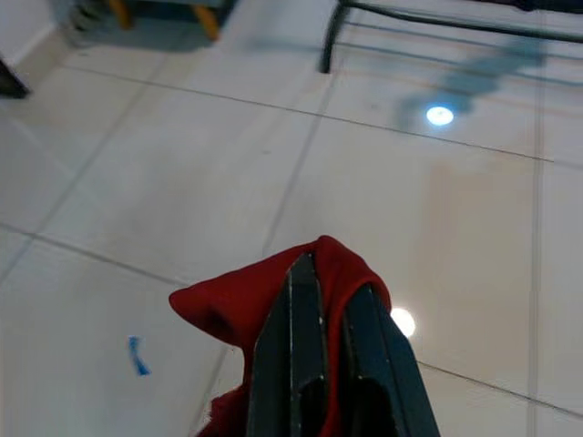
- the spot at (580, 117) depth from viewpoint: 96.7 cm
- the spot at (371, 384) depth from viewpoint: 6.4 cm
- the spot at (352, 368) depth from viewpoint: 6.6 cm
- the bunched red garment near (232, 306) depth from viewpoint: 9.7 cm
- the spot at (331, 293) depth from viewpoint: 7.9 cm
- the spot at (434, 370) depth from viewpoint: 70.0 cm
